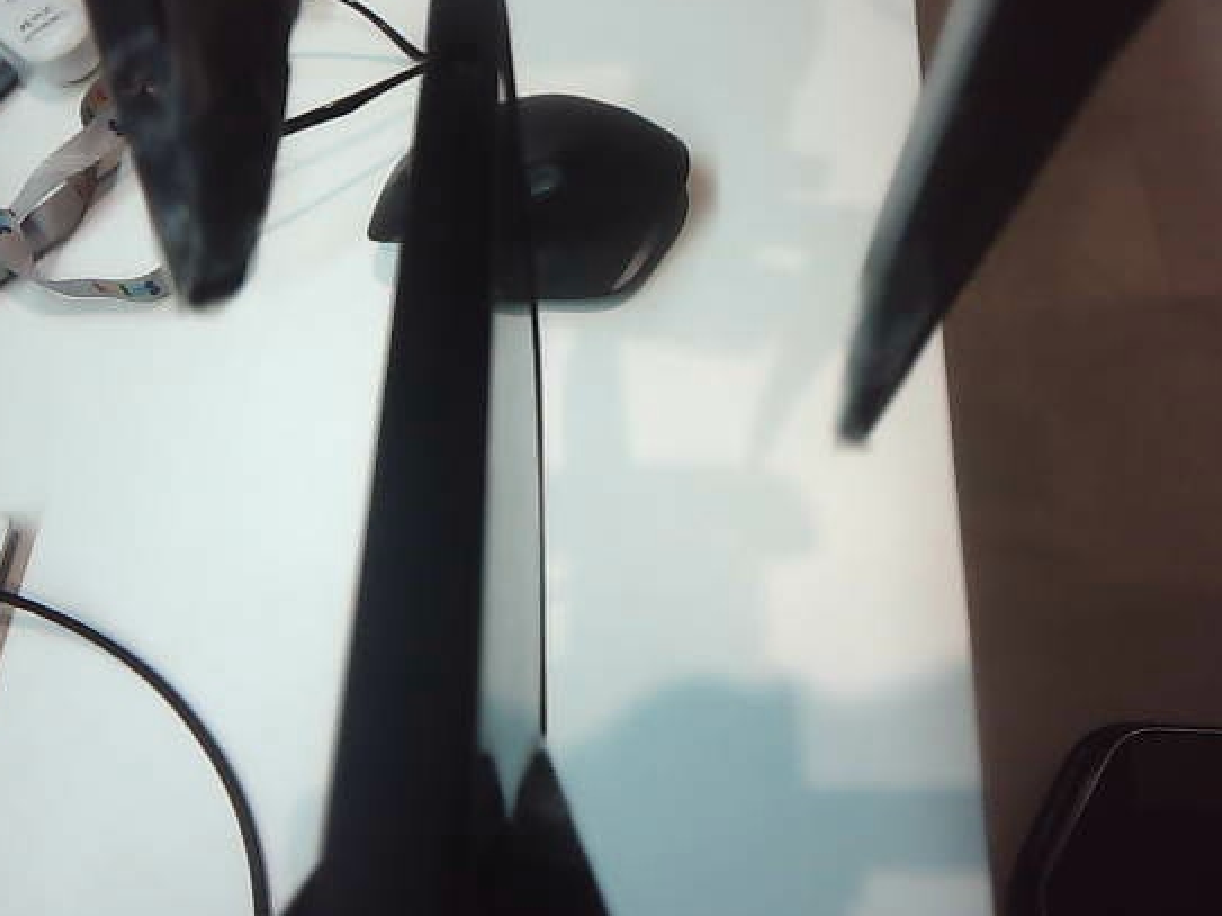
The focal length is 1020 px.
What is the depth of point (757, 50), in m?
0.43
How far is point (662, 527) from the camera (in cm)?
32.4
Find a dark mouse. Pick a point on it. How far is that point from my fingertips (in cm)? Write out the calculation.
Where the fingertips would meet: at (468, 796), depth ~ 9.5 cm
Dark mouse: at (606, 172), depth ~ 36.3 cm
Forward = object depth - fingertip depth = 36.3 - 9.5 = 26.8 cm
Right of the fingertips ~ 2.3 cm
Down from the fingertips ~ -11.4 cm
Straight-line distance = sqrt(forward**2 + right**2 + down**2) = sqrt(26.8**2 + 2.3**2 + (-11.4)**2) = 29.2 cm
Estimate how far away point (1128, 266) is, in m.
1.17
